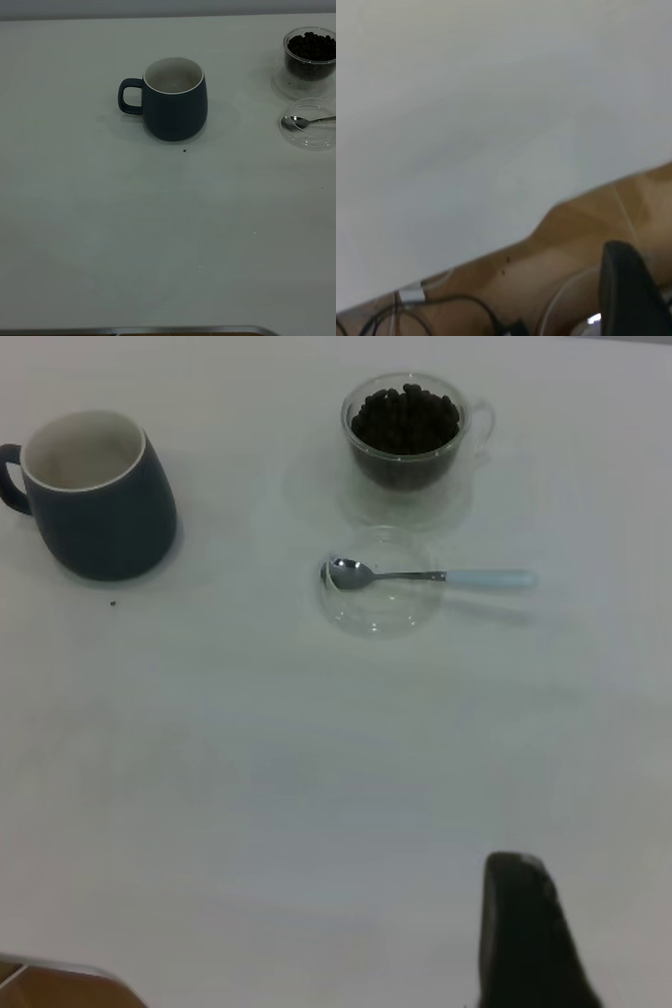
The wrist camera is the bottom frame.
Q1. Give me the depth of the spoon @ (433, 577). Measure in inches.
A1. 23.5 in.

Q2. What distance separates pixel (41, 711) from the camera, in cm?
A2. 55.1 cm.

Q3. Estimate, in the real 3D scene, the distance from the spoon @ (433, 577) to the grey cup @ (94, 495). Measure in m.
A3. 0.231 m.

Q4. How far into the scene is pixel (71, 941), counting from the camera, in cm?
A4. 47.3 cm.

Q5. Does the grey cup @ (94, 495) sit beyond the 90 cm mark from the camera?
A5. No.

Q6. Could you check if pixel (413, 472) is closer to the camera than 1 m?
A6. Yes.

